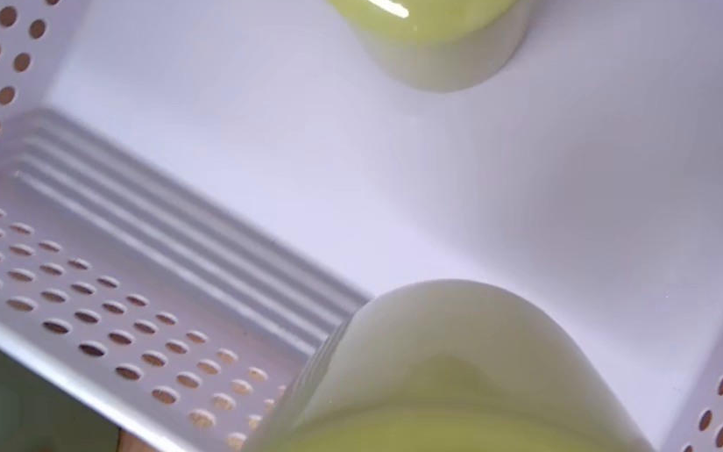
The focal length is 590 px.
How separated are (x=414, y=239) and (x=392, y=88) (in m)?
0.061

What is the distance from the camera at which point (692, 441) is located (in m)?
0.214

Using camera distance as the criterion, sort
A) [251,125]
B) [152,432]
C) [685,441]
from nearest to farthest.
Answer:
[152,432] < [685,441] < [251,125]

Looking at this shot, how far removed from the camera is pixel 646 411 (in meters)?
0.234

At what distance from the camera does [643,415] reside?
23.4 cm

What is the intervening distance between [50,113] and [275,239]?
117mm

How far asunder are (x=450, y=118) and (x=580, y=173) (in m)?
0.059

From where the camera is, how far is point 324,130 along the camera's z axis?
26.2 cm

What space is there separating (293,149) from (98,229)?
0.096m

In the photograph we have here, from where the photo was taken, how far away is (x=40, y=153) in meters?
0.292

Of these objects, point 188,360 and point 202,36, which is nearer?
point 188,360

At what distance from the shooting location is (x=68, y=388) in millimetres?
200

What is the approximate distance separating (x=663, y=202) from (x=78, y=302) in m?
0.230

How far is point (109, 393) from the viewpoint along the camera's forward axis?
0.650 feet

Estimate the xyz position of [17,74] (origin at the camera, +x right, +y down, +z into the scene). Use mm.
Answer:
(-141, -60, 271)

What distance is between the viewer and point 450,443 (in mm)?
59

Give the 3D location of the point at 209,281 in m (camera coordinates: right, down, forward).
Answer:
(-0.065, 0.023, 0.276)

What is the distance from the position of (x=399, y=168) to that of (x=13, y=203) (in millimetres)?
172

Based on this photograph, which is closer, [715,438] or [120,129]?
[715,438]

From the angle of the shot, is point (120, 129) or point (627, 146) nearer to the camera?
point (627, 146)

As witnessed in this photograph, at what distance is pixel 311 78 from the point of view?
10.33 inches

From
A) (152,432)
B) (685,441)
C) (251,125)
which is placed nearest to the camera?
(152,432)

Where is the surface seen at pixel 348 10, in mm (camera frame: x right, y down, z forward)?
(-3, -59, 175)
